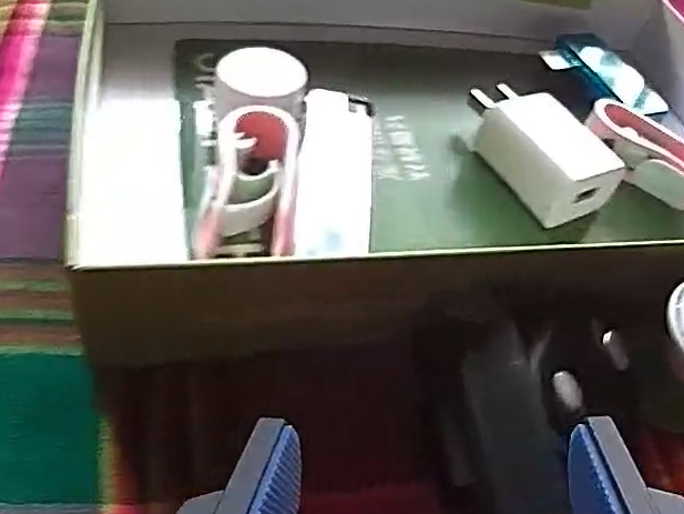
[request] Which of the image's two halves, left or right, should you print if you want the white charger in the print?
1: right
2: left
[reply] 1
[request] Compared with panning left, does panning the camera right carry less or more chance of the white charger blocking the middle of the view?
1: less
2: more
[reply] 2
